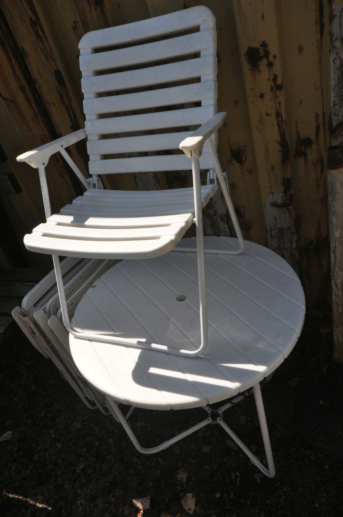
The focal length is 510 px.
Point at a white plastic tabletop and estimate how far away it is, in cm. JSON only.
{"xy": [164, 319], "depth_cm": 157.9}
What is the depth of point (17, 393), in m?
2.15
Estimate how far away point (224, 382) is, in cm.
133.7
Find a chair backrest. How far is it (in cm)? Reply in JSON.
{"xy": [148, 91], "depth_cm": 176.9}
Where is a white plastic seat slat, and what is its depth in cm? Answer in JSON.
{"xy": [107, 232], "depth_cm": 146.8}
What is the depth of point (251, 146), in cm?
180.7
